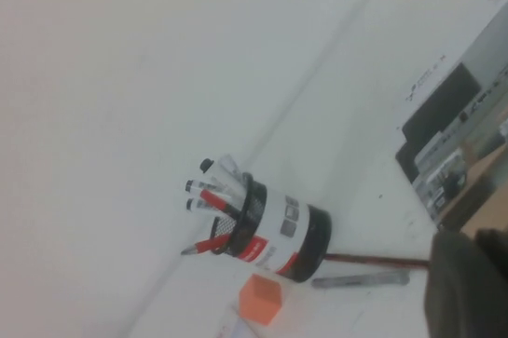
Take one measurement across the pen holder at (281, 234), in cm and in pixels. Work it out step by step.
Actual span ≈ 10.1 cm
Opposite edges: (238, 217), (323, 258)
Apparent span = √((323 − 238)² + (258 − 217)²) = 94 px
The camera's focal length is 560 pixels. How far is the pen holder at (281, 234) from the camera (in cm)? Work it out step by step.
Distance from the camera = focal length × actual span ÷ apparent span = 560 × 10.1 ÷ 94 = 60.2 cm
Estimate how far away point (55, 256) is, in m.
1.103
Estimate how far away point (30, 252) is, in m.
1.093
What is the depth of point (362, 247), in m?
0.524
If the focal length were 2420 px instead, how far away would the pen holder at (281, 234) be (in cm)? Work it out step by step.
Distance from the camera = focal length × actual span ÷ apparent span = 2420 × 10.1 ÷ 94 = 260.0 cm
